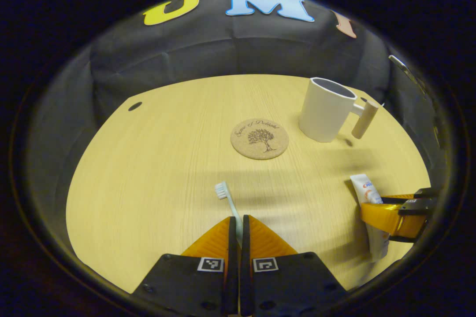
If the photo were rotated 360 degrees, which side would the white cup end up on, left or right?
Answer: right
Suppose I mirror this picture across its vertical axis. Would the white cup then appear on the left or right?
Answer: left
